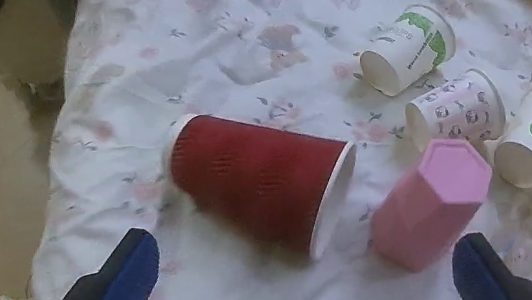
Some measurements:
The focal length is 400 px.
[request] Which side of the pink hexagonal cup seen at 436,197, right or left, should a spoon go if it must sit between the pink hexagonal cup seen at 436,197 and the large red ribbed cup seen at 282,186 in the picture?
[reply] left
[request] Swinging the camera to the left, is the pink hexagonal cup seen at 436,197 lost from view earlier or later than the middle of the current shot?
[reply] earlier
